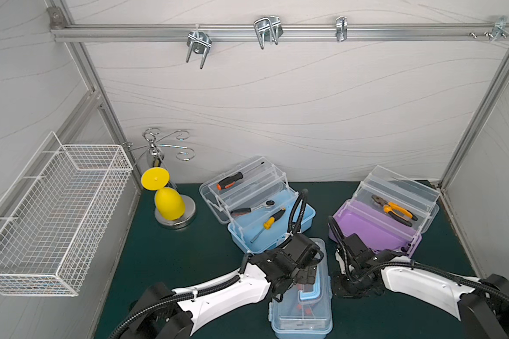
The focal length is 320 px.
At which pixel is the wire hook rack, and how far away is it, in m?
(152, 147), 0.917 m
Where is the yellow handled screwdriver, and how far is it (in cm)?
(268, 224), 109.1 cm
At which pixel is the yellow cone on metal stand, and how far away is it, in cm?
(173, 209), 97.1 cm
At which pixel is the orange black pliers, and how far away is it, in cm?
(398, 213), 106.6 cm
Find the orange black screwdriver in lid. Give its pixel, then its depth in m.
(228, 182), 1.030 m
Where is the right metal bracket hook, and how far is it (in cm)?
(500, 28), 78.5 cm
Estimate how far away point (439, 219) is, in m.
1.078
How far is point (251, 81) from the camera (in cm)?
94.1
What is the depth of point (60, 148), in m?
0.762
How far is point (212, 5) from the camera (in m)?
0.788
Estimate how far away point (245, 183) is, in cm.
104.7
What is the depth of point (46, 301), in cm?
74.8
